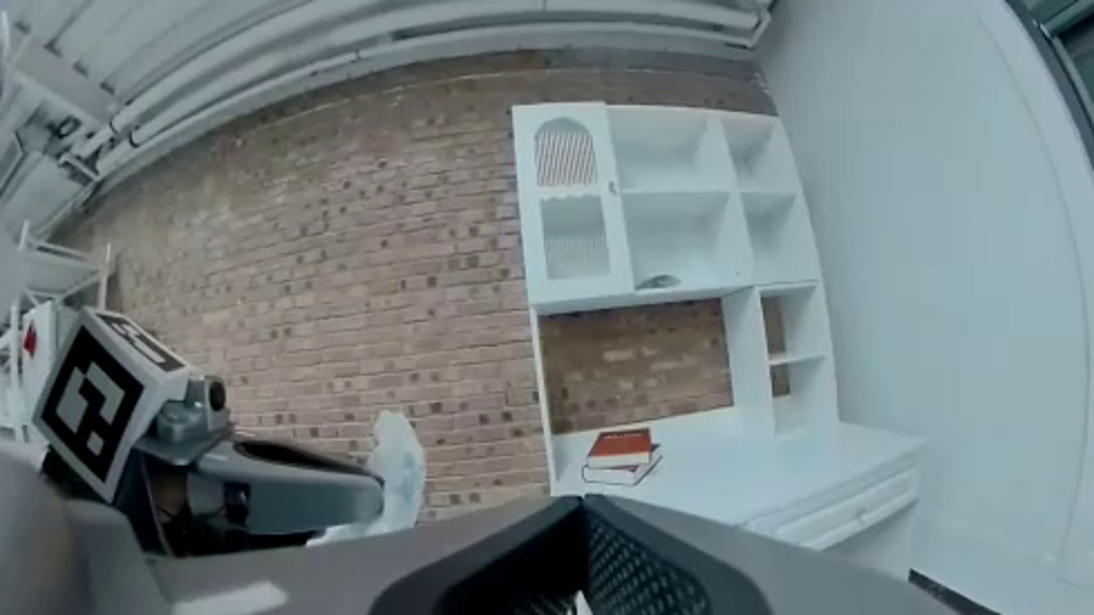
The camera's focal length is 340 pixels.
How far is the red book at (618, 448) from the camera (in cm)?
92.6
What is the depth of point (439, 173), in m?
1.21
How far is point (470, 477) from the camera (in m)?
1.15
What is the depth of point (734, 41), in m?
1.26
